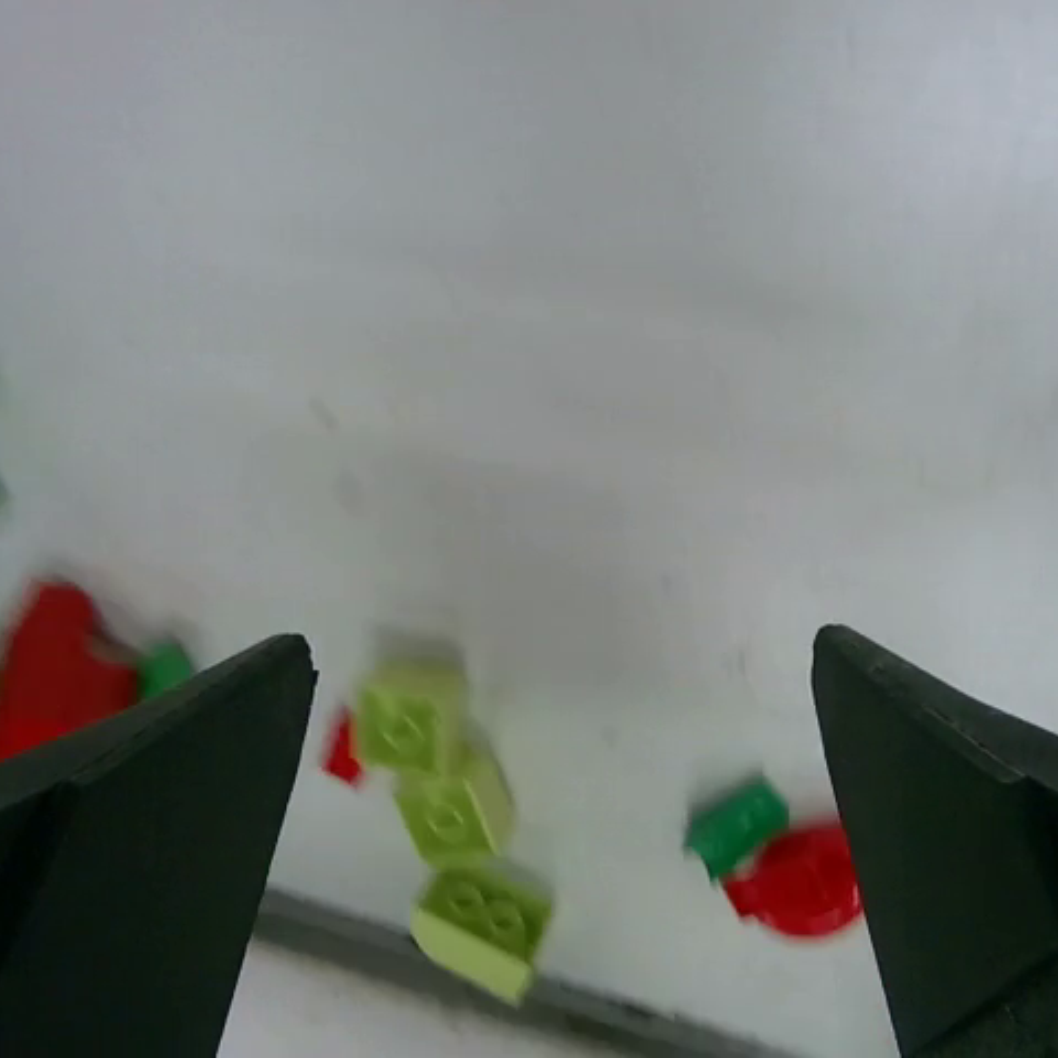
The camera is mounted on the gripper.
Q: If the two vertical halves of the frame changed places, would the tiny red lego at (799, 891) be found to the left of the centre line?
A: yes
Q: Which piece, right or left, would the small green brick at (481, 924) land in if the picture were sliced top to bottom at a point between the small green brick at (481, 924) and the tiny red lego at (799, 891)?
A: left
